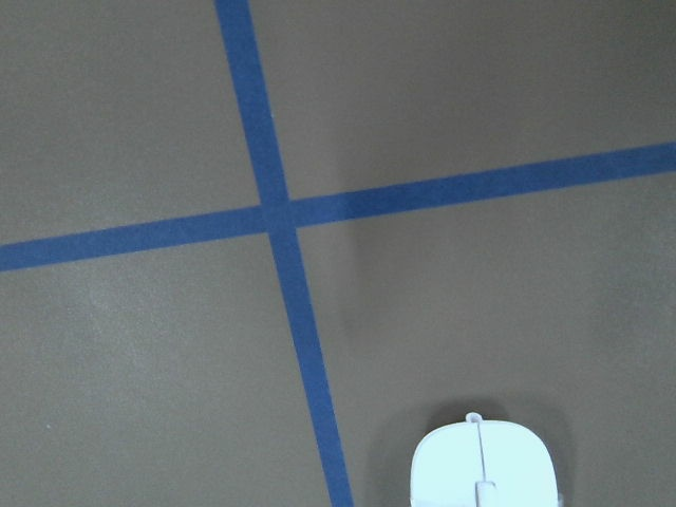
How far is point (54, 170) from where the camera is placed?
0.170 m

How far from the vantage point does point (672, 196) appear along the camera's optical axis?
171 mm

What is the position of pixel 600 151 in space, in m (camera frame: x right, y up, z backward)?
(0.088, 0.035, -0.165)

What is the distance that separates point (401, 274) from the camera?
184mm

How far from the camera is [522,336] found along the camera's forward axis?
194mm

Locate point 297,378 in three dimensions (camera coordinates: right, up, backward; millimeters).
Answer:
(-17, -51, -202)

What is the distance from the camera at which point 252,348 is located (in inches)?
7.75

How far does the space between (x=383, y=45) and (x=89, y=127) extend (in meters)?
0.101

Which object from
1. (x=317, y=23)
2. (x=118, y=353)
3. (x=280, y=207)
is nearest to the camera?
(x=317, y=23)

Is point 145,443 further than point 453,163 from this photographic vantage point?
Yes

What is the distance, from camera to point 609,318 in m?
0.190

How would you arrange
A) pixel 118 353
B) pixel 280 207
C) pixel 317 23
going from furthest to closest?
pixel 118 353 → pixel 280 207 → pixel 317 23

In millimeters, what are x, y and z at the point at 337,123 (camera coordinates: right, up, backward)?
(0, 44, -163)

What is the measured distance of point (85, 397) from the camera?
206 mm

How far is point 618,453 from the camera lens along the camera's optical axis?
0.216 m

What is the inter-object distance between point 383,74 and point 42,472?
0.223 metres

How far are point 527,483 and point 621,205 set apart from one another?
0.368 feet

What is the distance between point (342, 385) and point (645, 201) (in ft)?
0.435

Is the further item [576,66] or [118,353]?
[118,353]

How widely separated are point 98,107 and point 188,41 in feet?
0.124

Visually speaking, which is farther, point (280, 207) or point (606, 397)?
point (606, 397)

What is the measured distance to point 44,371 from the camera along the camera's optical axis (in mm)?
202

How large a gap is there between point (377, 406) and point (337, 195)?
3.67 inches
